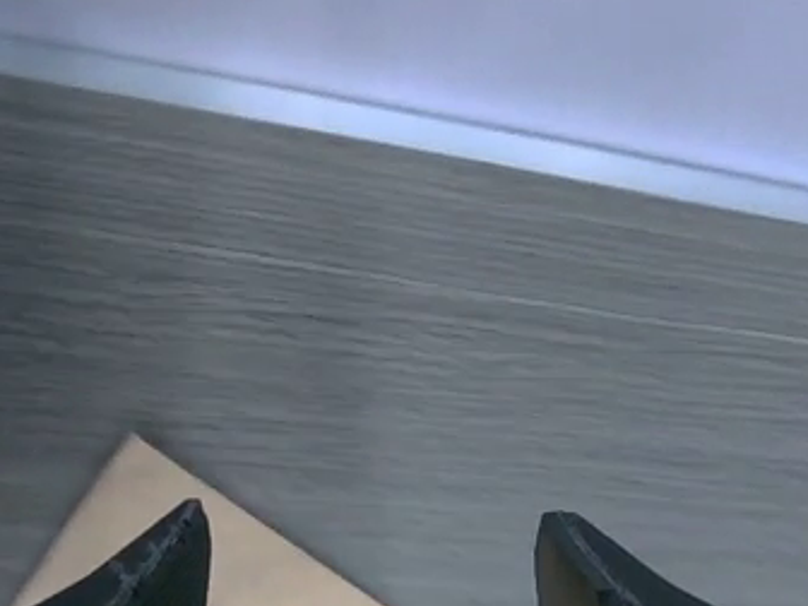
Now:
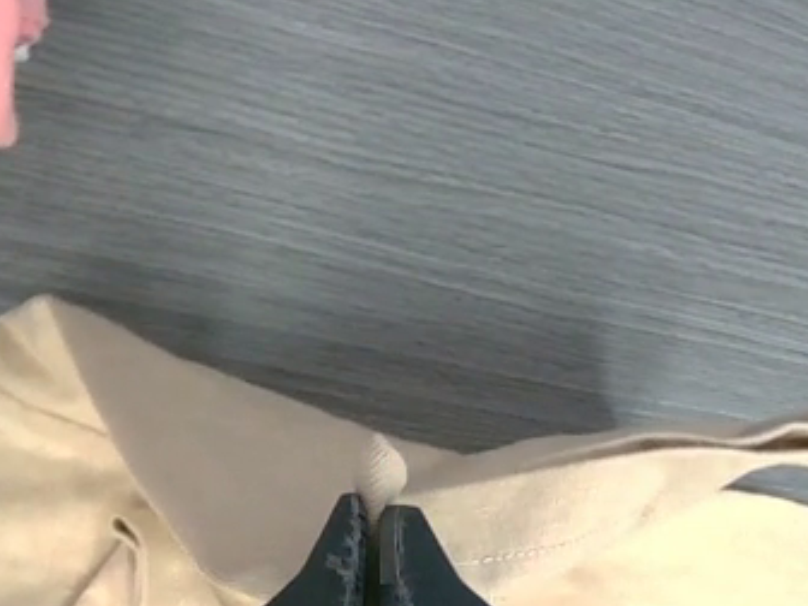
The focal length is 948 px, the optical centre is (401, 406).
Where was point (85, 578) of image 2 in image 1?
out of view
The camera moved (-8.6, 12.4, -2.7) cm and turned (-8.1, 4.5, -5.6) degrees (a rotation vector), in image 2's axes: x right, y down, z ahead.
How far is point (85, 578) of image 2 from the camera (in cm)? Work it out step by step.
In image 1: out of view, so can't triangulate
Estimated depth: about 26.7 cm
